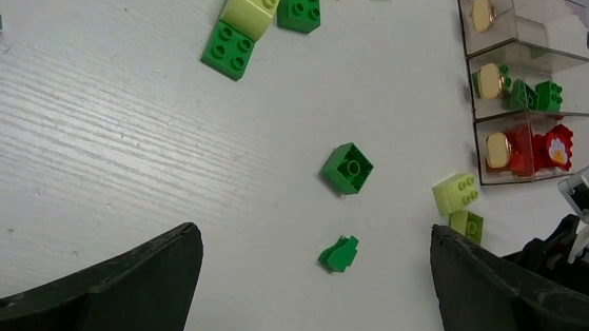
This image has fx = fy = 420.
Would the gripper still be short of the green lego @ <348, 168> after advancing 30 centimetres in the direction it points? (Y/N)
N.

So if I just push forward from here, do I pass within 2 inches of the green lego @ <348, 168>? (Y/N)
N.

